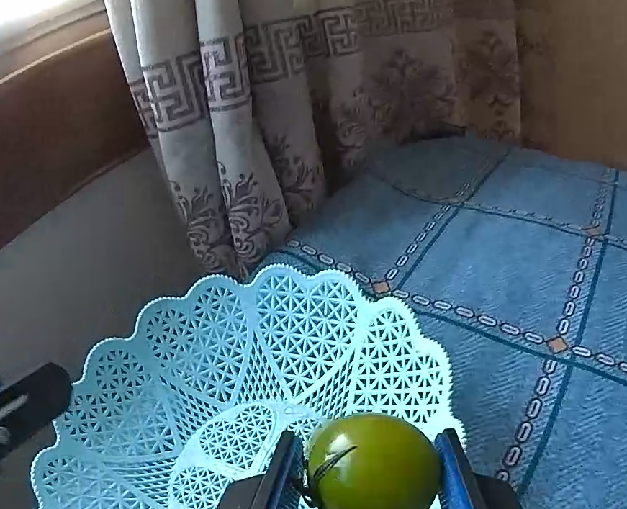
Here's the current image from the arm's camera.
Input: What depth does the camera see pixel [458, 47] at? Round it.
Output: 0.60m
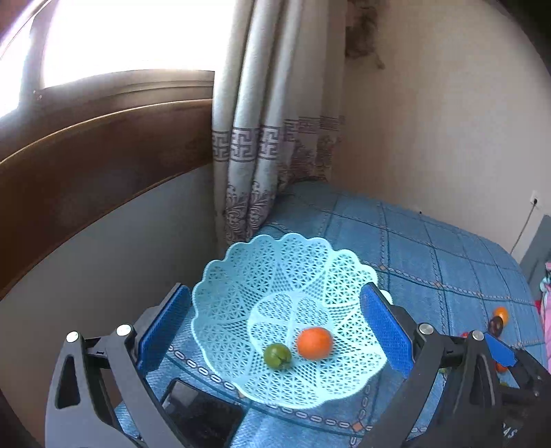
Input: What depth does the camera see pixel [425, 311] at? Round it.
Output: 0.25m
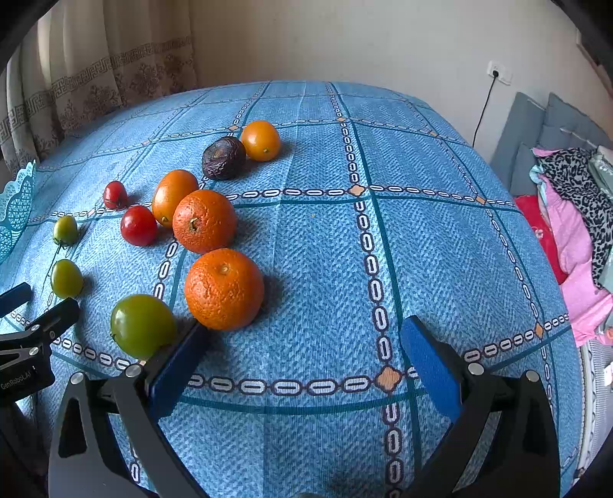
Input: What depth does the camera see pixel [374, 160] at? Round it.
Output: 0.19m
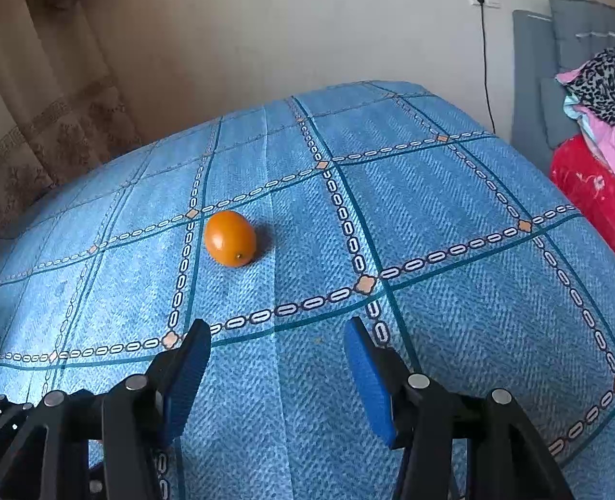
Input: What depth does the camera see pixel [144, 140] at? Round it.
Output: 1.02m
